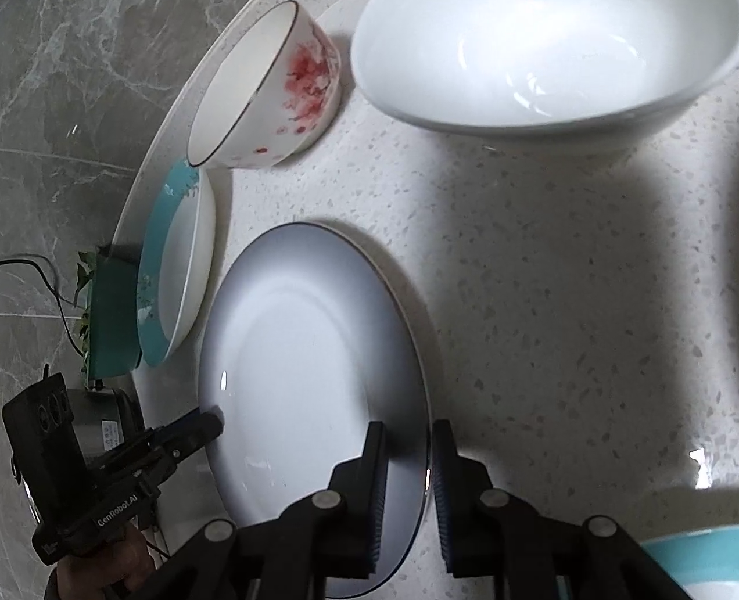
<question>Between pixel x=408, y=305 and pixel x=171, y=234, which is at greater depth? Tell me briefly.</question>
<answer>From the camera's viewpoint, the farther of pixel x=408, y=305 and pixel x=171, y=234 is pixel x=171, y=234.</answer>
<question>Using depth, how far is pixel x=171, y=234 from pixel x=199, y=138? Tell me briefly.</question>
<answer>The segment joining pixel x=171, y=234 and pixel x=199, y=138 has a length of 208 mm.</answer>
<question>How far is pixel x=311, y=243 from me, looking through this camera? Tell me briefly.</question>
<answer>The depth of pixel x=311, y=243 is 180 mm.</answer>
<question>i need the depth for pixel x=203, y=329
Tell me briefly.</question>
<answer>Along the camera's viewing axis, pixel x=203, y=329 is 289 mm out.</answer>
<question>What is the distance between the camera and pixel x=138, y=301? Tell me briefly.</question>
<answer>Pixel x=138, y=301 has a depth from the camera of 370 mm.</answer>
